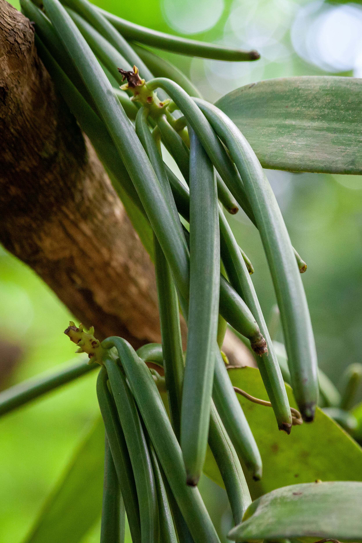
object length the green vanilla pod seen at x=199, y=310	15 centimetres
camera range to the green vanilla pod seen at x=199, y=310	24 centimetres
